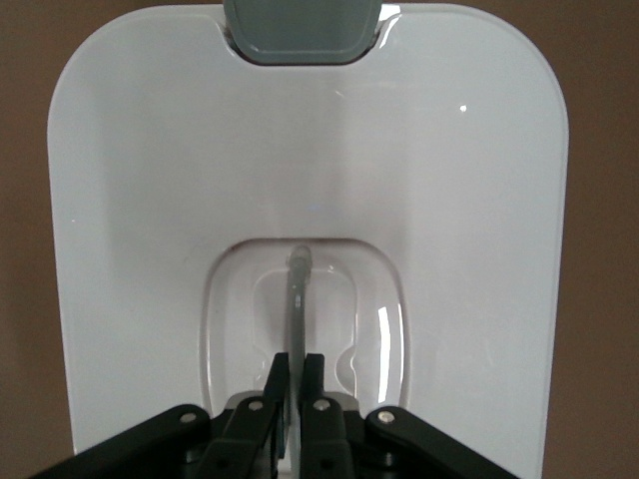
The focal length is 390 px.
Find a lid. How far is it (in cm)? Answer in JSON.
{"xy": [449, 200], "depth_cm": 17.1}
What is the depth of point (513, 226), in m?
0.172
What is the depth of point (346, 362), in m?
0.186
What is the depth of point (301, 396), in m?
0.129
